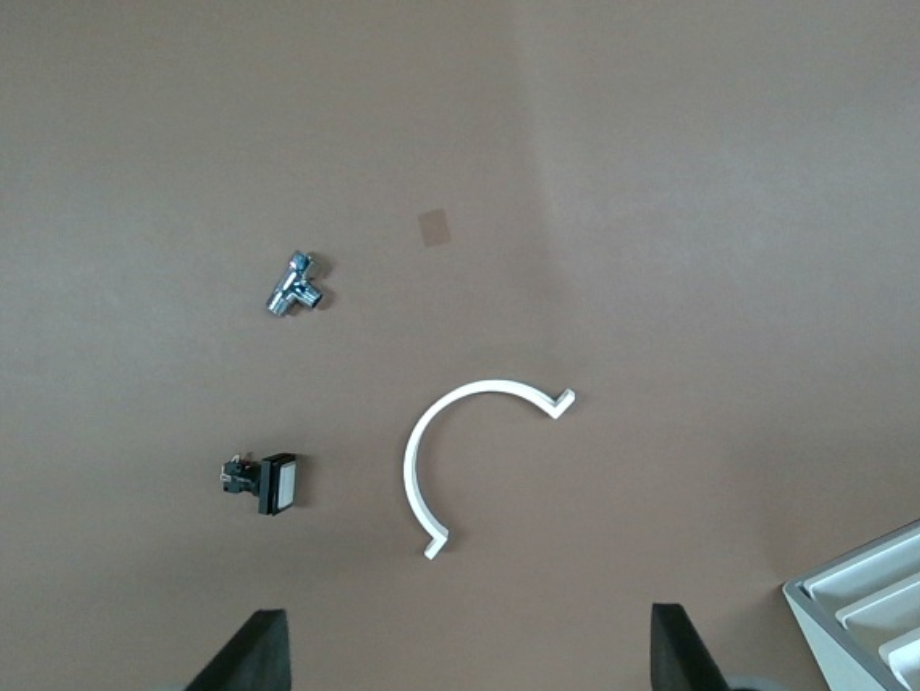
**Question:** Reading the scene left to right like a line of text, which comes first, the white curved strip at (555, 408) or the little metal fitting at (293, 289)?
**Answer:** the little metal fitting

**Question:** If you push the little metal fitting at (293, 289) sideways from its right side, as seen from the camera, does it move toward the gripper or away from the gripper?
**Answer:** away from the gripper

